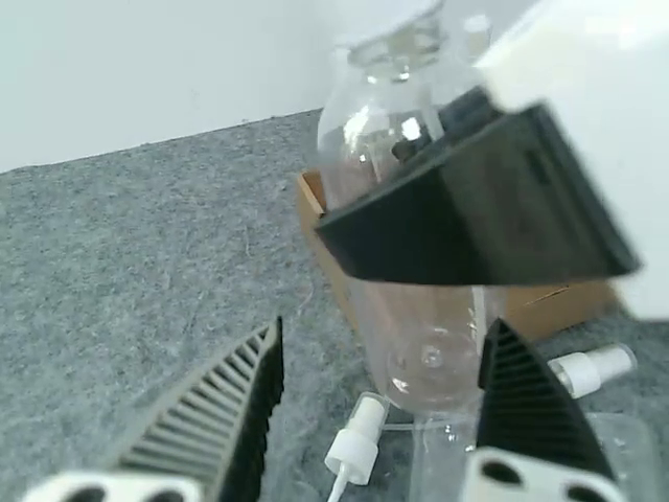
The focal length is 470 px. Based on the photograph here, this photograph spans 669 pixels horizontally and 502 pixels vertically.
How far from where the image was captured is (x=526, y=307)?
25.9 cm

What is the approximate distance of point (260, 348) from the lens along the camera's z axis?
0.112 m

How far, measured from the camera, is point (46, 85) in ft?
1.215

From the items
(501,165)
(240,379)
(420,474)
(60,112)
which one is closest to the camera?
(501,165)

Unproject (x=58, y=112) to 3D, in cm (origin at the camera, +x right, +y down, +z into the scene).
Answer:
(-22.4, -11.6, 38.5)

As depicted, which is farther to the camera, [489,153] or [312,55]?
[312,55]

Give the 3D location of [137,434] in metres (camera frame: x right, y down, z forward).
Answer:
(-0.035, 0.032, 0.084)

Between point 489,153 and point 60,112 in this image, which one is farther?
point 60,112

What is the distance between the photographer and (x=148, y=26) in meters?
0.365

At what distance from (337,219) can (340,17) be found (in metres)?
0.361

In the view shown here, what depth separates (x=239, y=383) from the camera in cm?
9.9

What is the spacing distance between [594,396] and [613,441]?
0.073 feet

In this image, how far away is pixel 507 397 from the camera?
9.4 centimetres

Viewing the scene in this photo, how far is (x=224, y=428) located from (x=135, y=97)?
378 millimetres

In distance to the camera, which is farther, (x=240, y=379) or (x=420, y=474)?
(x=420, y=474)

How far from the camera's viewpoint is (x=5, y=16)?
33.4 centimetres

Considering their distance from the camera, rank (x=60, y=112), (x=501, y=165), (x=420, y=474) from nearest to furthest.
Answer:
(x=501, y=165), (x=420, y=474), (x=60, y=112)

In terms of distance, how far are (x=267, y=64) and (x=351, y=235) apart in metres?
0.358

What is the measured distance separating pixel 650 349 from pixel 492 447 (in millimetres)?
226

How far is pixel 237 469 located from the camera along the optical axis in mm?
83

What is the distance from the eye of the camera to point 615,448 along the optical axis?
22.4 centimetres

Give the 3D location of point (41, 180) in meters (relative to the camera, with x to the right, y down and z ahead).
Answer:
(-0.231, -0.059, 0.374)

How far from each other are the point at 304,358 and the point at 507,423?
18.3cm
